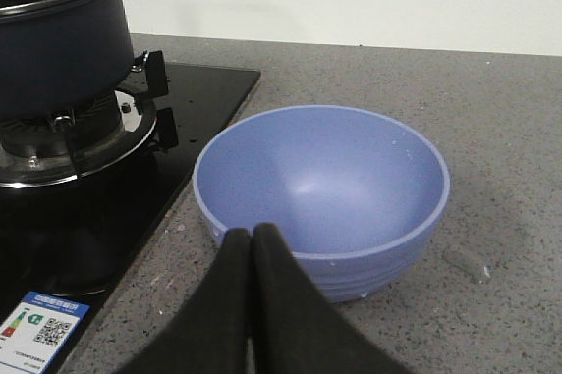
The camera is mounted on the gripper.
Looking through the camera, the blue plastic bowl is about 348 mm away.
